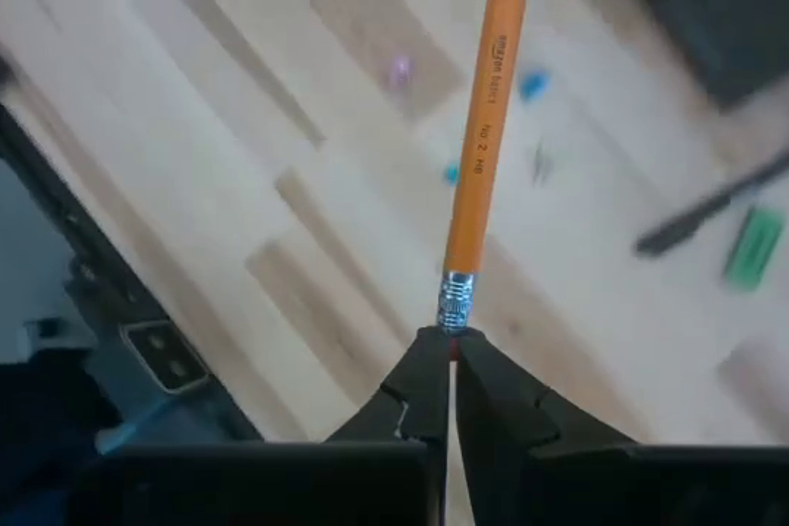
What's the minimum gripper opening that fits around the green eraser at (751,254) in centimeters? Use a full sentence.

The green eraser at (751,254) measures 2.0 centimeters across.

Tell me how long the green eraser at (751,254) is, end to end. (Unit: centimeters) Use a full sentence.

Lengthwise, the green eraser at (751,254) comes in at around 5.1 centimeters.

How far would I have to move to get from the orange pencil at (498,44) to the black pen at (681,227) in a straight line in centimeters? Use a full sentence.

The vector from the orange pencil at (498,44) to the black pen at (681,227) has a length of 23.8 centimeters.

Which is at less depth: the orange pencil at (498,44) or the black pen at (681,227)? Use a full sentence.

In the comparison between the orange pencil at (498,44) and the black pen at (681,227), the closer to the camera is the orange pencil.

